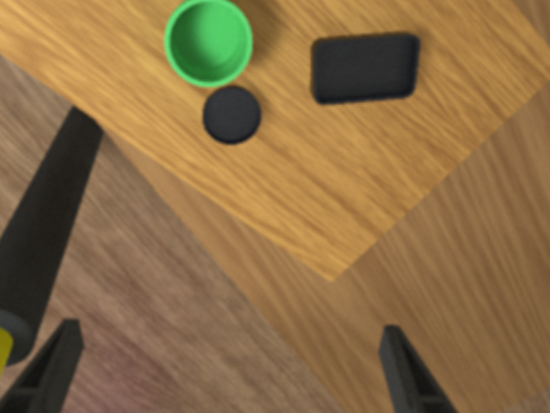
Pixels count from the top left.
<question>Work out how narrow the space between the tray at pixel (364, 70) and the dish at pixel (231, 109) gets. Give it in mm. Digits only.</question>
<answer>51</answer>
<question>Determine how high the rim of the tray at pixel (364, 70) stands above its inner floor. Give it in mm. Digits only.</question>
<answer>13</answer>
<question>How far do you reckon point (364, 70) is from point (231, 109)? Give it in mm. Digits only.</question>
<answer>133</answer>
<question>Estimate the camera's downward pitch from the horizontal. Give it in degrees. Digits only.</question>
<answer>60</answer>
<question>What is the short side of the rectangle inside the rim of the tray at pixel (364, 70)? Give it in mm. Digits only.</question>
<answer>54</answer>
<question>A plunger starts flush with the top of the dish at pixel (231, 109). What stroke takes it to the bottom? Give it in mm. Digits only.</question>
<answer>8</answer>
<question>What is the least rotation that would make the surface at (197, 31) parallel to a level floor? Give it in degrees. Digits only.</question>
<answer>0</answer>
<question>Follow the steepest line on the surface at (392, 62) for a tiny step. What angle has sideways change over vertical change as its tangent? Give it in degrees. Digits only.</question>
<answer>90</answer>
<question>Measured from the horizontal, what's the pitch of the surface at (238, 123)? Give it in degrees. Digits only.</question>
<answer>0</answer>
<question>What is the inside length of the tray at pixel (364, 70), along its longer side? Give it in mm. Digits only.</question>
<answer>93</answer>
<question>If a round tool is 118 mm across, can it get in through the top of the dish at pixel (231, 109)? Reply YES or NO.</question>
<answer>NO</answer>
